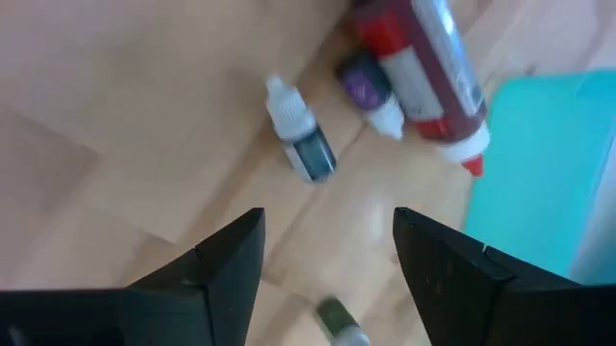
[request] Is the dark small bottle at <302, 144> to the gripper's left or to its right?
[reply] It's left for the dark small bottle at <302, 144>.
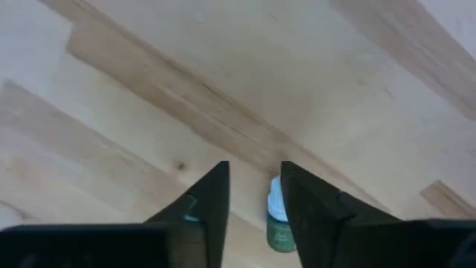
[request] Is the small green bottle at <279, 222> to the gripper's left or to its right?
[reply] It's right for the small green bottle at <279, 222>.
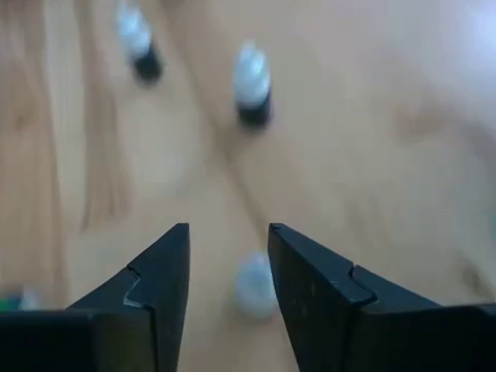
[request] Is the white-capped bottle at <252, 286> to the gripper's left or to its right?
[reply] It's right for the white-capped bottle at <252, 286>.
